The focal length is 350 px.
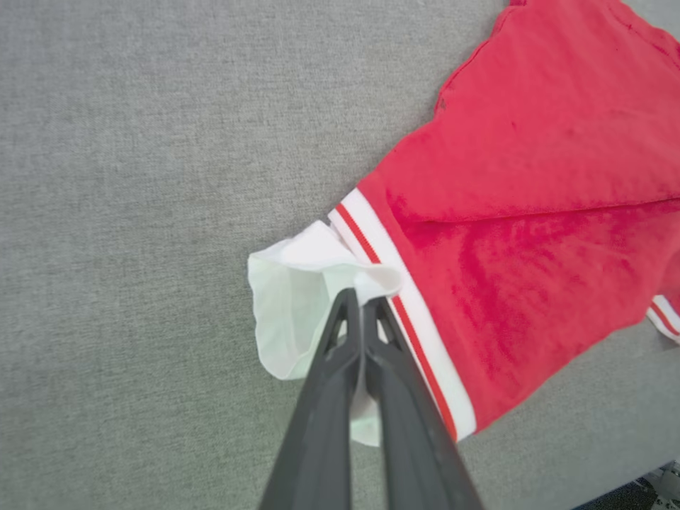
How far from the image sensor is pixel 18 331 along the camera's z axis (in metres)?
0.14

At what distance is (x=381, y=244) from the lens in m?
0.14

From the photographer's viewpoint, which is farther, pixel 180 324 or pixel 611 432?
pixel 611 432

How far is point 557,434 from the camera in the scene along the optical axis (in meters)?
0.18

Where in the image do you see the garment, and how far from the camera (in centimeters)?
[549,213], 17.1 centimeters

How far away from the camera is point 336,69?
0.19m

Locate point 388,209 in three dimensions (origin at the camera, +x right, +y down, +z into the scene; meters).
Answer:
(0.021, -0.020, 0.149)

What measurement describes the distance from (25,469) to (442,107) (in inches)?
9.63

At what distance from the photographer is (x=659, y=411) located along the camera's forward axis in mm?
191

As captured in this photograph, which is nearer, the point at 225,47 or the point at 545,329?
the point at 545,329

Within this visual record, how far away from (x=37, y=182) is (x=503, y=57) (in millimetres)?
243

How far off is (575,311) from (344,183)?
0.12 m

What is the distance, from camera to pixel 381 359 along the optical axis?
7.4 centimetres

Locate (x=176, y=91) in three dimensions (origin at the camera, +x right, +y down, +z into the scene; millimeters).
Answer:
(-80, -80, 170)

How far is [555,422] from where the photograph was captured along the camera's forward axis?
6.98 inches

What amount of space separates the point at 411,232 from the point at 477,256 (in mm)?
34

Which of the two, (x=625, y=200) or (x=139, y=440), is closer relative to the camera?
(x=139, y=440)

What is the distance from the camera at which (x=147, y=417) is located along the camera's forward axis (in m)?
0.14
